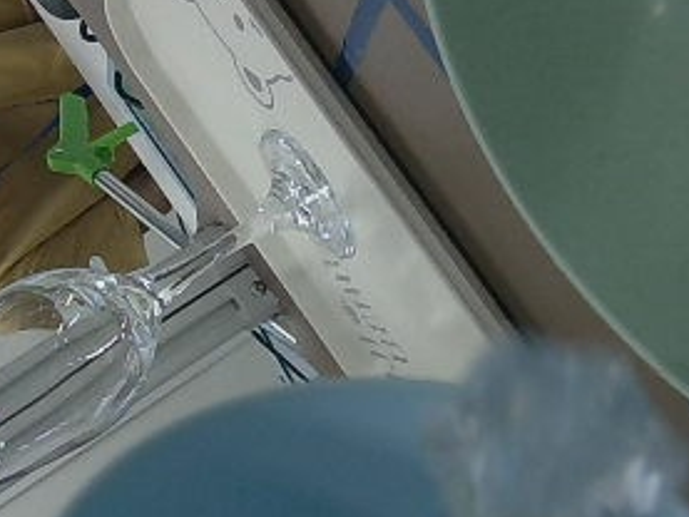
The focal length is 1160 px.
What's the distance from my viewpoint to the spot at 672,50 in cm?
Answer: 22.2
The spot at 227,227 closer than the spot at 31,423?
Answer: no
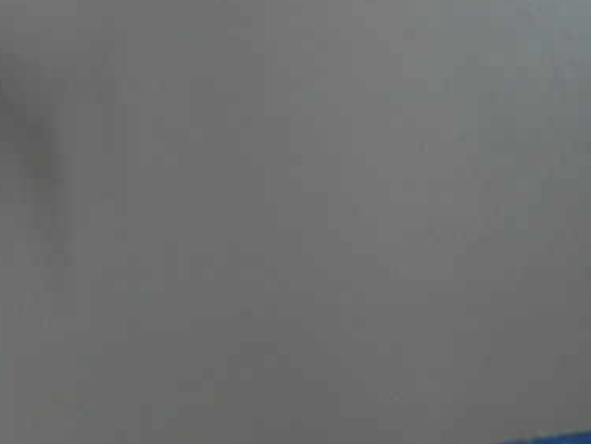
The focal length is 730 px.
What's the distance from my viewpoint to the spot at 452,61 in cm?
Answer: 40.8
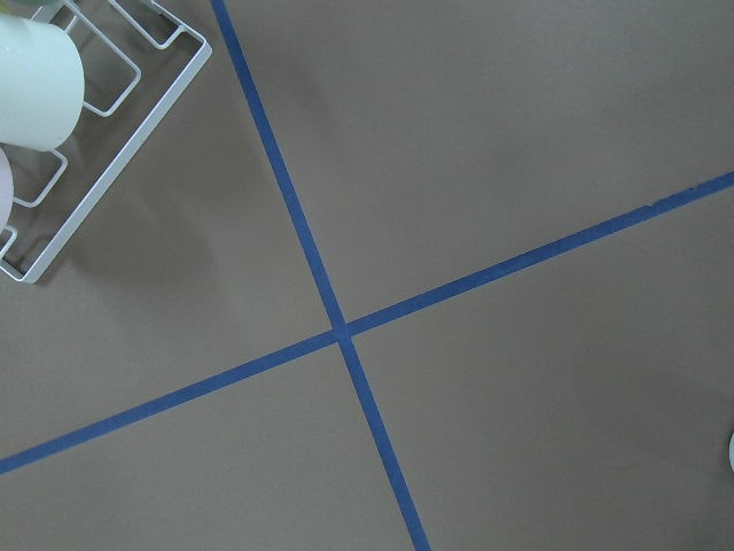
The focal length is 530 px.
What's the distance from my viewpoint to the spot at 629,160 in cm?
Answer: 37.8
